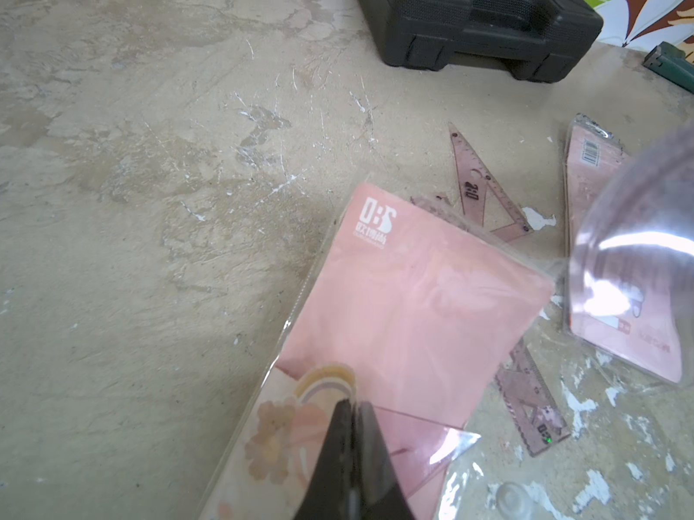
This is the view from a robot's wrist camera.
Report the depth value at pixel (17, 313).
=> 13.7 cm
As seen in the photo, which lies farther from the camera: pixel (437, 437) or pixel (544, 313)?
=> pixel (544, 313)
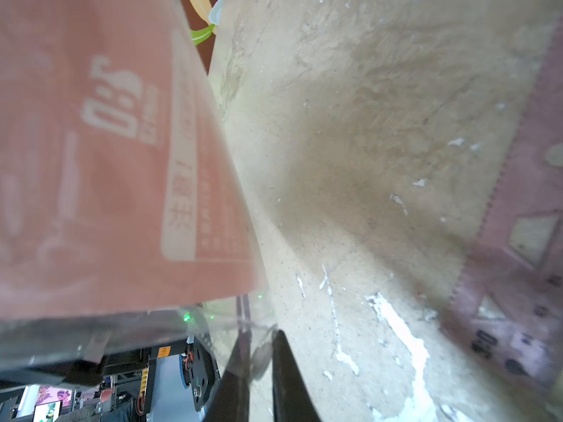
Report the depth value at pixel (404, 349).
=> 11.7 cm
As seen in the photo, which lies farther from the camera: pixel (391, 219) or pixel (295, 172)?
=> pixel (295, 172)
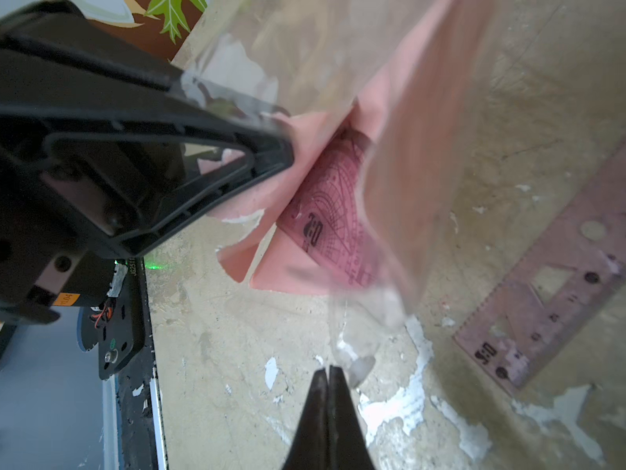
Report the depth value at pixel (17, 120).
=> 6.9 cm
As seen in the photo, which lies farther from the camera: pixel (201, 335) or pixel (463, 325)?
=> pixel (201, 335)
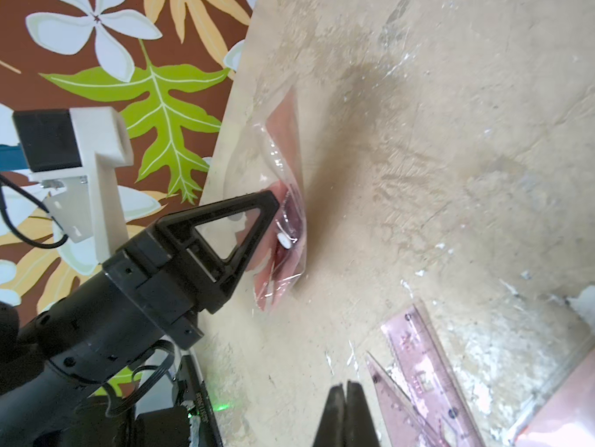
Report the depth value at pixel (160, 55).
=> 51.0 cm
As seen in the photo, which lies farther from the camera: pixel (407, 150) or pixel (267, 330)?
=> pixel (267, 330)
